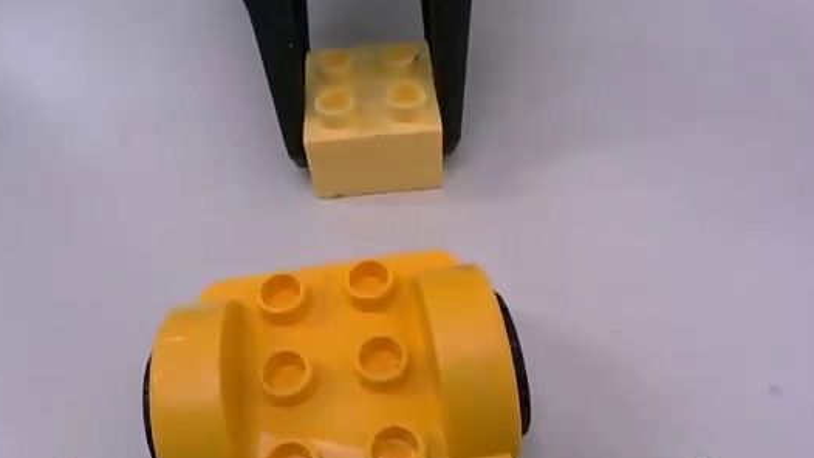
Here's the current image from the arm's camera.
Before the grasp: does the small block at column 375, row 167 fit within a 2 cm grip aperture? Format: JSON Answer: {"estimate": false}
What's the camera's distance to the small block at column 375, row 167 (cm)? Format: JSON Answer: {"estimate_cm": 14.8}
